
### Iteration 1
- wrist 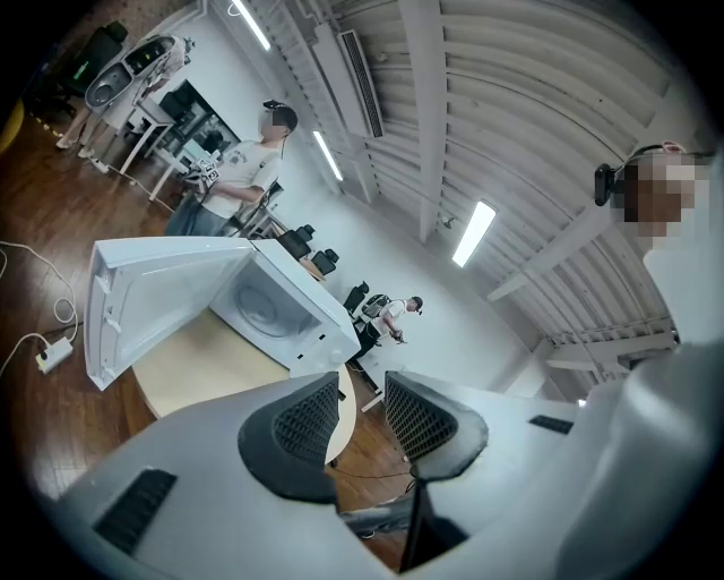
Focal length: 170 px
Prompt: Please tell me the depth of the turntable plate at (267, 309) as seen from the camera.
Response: 0.6 m

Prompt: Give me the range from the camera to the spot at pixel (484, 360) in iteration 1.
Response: 2.5 m

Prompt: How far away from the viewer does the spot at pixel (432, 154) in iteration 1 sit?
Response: 1.6 m


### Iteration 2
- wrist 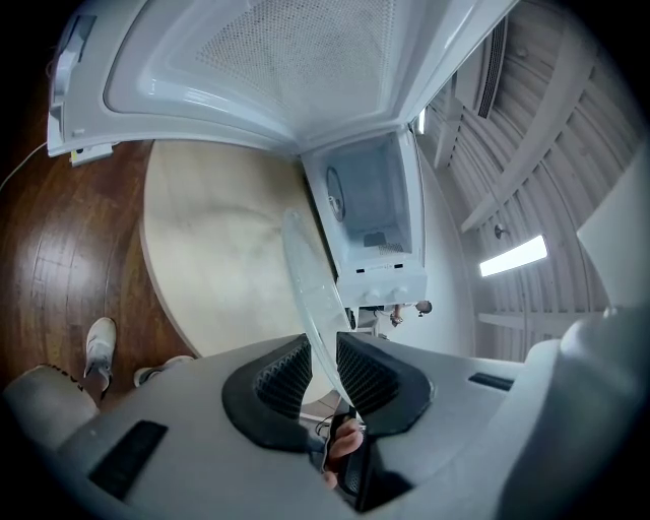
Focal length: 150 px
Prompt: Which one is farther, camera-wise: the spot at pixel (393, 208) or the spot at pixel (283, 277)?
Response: the spot at pixel (393, 208)

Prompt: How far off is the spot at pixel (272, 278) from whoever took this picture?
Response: 0.2 m

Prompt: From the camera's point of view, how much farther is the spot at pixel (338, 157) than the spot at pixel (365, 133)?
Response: 0.2 m

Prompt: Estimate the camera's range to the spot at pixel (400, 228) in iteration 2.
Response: 0.5 m

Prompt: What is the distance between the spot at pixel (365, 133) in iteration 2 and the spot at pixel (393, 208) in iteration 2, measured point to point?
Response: 0.3 m

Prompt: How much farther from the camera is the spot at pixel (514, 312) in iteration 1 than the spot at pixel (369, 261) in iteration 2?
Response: 2.1 m

